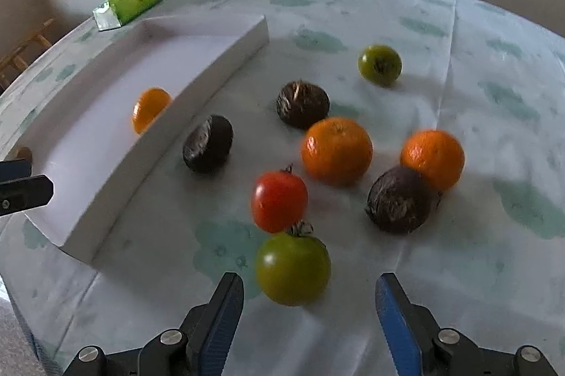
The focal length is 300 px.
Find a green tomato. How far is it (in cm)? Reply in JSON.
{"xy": [292, 269], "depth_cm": 12.6}
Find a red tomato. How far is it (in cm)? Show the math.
Pixel: (279, 200)
Edge pixels: (250, 199), (308, 199)
Span in the image = 308 − 250 = 58 px
Real span ≈ 3.1 cm
Depth = focal length × real span ÷ span in the image = 300 × 3.1 ÷ 58 = 16.0 cm
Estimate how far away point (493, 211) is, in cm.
16.9
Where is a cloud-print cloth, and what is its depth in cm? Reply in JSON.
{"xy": [526, 94], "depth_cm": 23.7}
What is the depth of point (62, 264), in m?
0.162
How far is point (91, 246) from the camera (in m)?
0.162
